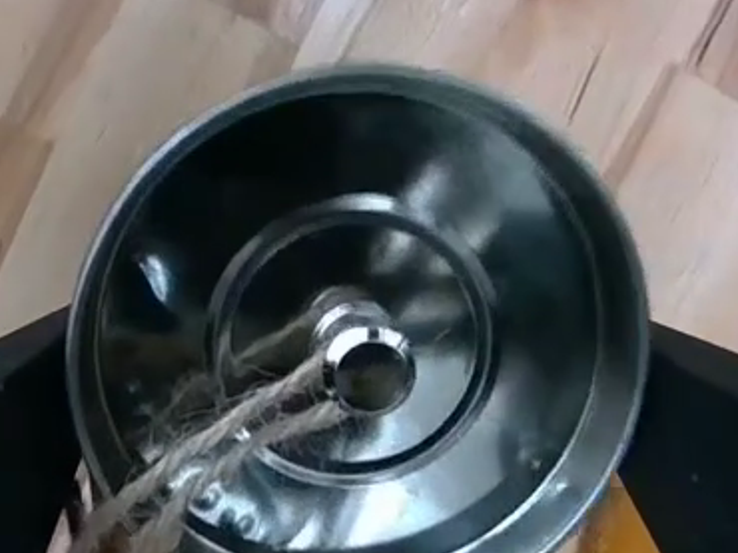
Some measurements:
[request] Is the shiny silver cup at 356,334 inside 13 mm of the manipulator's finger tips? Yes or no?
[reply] no
